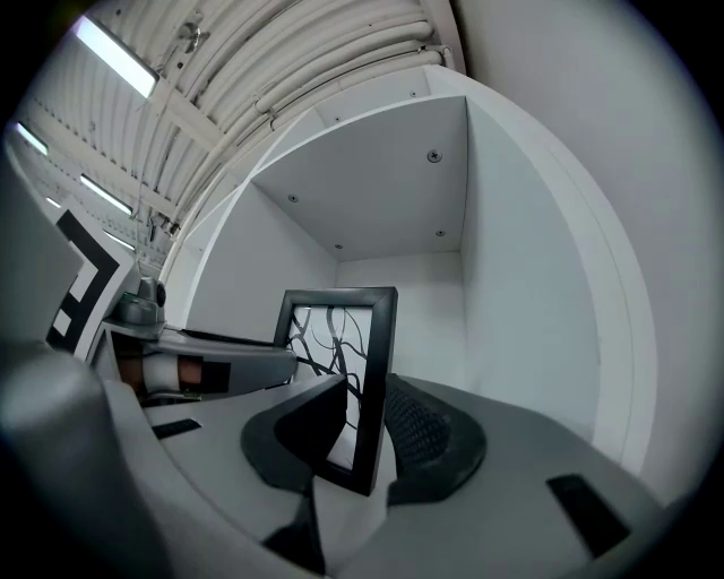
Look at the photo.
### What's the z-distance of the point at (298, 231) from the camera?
26.7 centimeters.

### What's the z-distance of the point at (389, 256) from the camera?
32.8 centimeters.

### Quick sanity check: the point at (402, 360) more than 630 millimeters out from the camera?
No.

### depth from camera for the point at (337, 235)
28.7 centimeters.

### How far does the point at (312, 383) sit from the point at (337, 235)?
24.7 centimeters.

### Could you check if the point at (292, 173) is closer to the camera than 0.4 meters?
Yes.

